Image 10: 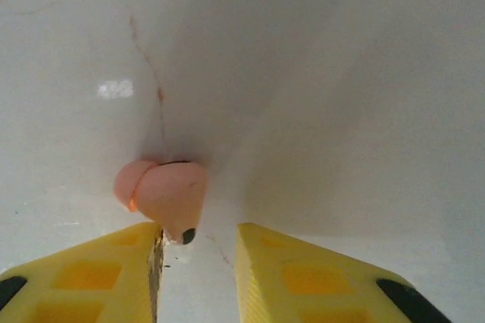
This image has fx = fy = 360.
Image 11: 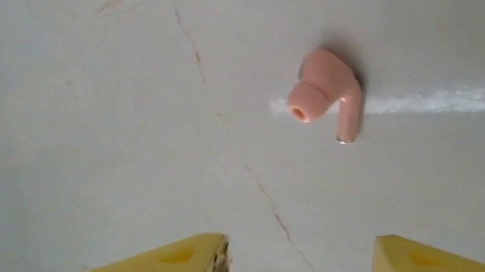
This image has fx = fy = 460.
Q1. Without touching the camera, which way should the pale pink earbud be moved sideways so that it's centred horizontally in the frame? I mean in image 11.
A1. left

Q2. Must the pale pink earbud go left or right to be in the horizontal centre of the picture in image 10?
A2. right

